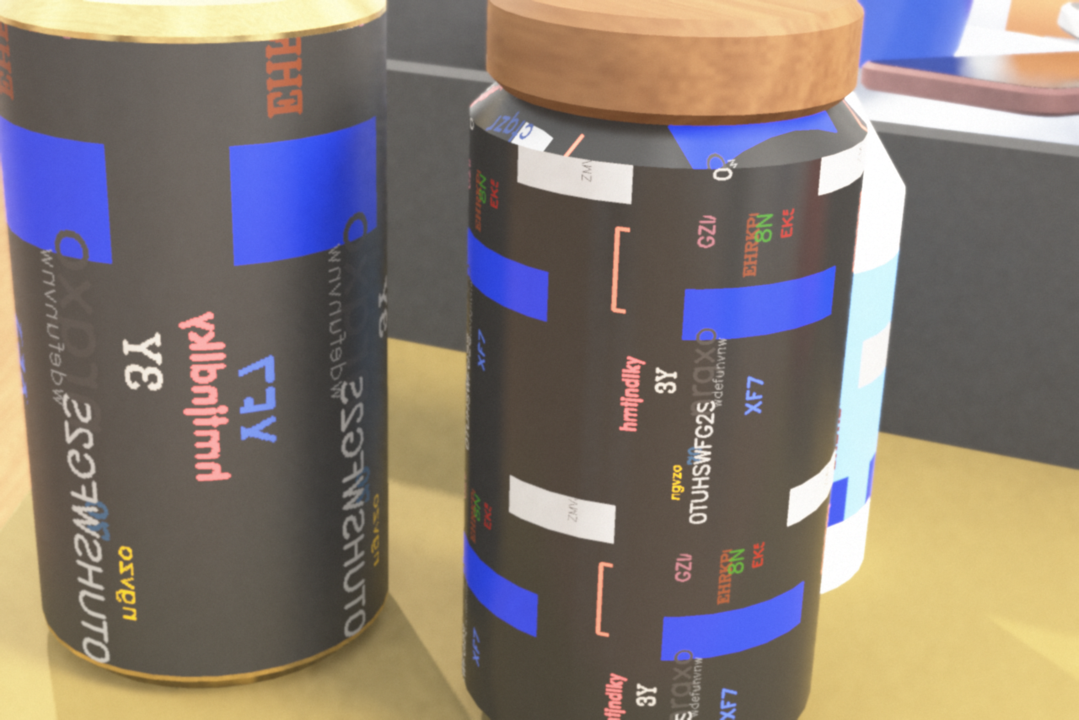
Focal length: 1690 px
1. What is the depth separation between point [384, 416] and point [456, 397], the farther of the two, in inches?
4.7 inches
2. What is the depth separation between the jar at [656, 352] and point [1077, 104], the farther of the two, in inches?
9.0 inches
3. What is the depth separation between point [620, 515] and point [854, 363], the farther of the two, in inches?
2.6 inches
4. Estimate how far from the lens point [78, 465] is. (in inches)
11.3 inches
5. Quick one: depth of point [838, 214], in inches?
9.9 inches
